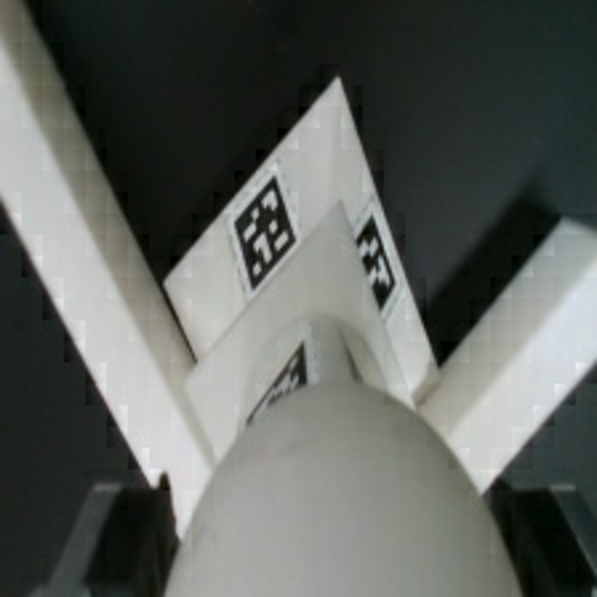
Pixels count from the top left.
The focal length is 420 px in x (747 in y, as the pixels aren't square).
<question>From where this photo was taken, how far away is pixel (x=467, y=169), in cm?</question>
<answer>18.3</answer>
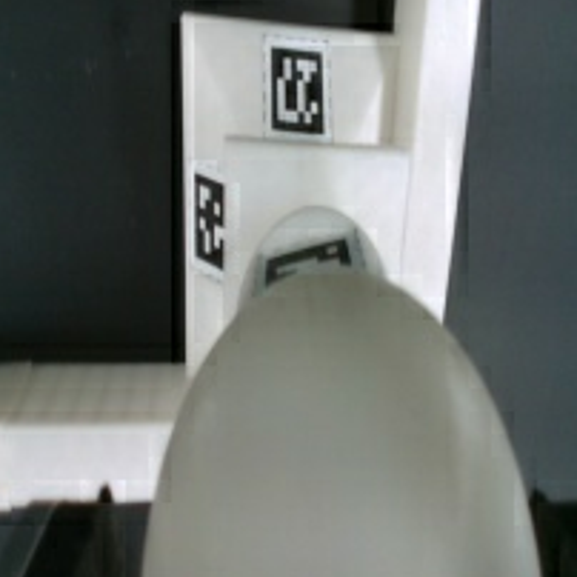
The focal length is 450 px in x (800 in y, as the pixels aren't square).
<question>From where this photo was taken, how far away is pixel (x=292, y=418), in cm?</question>
<answer>6.1</answer>
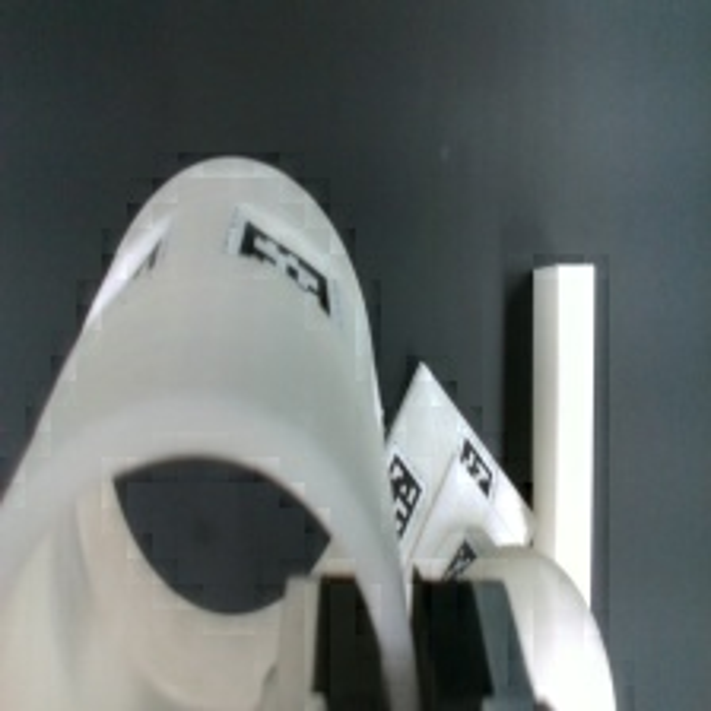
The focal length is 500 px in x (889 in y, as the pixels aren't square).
<question>From where this photo was taken, how far away is pixel (x=680, y=563), in cm?</question>
<answer>31.5</answer>
